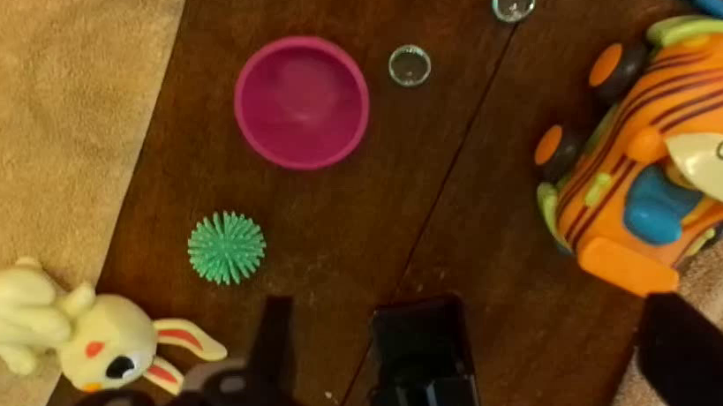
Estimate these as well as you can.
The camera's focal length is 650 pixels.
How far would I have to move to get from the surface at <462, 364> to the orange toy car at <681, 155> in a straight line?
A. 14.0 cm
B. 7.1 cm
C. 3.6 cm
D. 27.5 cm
A.

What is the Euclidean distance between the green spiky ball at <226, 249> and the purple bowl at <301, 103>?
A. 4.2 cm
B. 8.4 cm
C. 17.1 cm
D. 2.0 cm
B.

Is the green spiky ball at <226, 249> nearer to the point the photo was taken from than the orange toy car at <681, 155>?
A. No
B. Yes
A.

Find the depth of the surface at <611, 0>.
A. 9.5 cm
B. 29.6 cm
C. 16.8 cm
B.

